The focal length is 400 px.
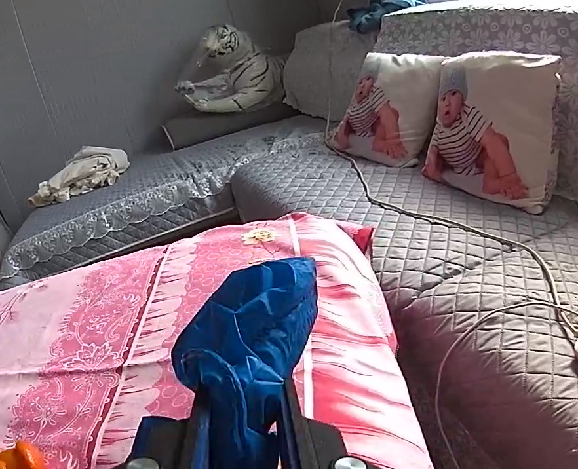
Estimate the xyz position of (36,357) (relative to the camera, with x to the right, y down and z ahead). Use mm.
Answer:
(-305, 142, 402)

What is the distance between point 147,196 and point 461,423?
1252 millimetres

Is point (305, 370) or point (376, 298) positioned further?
point (376, 298)

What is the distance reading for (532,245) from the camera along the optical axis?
0.652m

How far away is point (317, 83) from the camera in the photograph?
1864mm

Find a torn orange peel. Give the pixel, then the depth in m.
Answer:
[16, 465], 0.238 m

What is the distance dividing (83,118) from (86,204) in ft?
2.890

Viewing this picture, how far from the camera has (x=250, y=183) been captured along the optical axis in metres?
1.245

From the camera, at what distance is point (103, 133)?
6.906ft

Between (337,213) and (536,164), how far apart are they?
1.559 feet

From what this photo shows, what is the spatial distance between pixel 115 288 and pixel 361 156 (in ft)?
3.095

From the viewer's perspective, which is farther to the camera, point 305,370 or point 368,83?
point 368,83

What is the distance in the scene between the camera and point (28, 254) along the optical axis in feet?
4.145

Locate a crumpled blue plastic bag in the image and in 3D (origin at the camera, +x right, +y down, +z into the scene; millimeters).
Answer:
[247, 334], at (-12, 30, 118)

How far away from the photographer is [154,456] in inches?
2.95

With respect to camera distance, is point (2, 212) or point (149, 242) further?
point (2, 212)

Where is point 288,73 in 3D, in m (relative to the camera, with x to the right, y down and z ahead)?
(0.011, -0.897, 2.121)

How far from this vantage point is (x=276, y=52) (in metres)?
2.292

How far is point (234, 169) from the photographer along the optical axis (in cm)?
146.8
